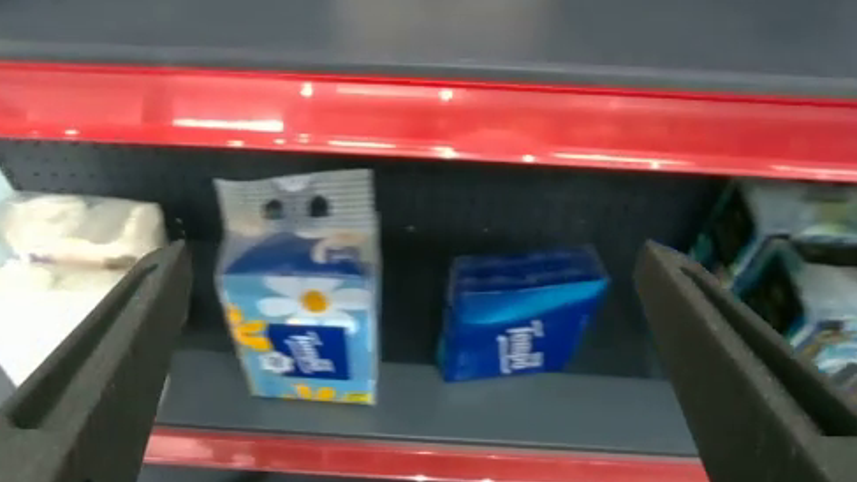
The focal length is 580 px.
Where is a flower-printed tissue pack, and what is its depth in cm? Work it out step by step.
Position in the image: (300, 254)
Edges: (219, 290), (377, 287)
Size in the image = √((377 − 219)² + (290 − 287)²) = 158 px
True size ≈ 14.0 cm
Depth = focal length × true size / size in the image = 580 × 14.0 / 158 = 51.4 cm
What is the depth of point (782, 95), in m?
0.290
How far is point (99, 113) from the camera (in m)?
0.313
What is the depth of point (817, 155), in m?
0.295
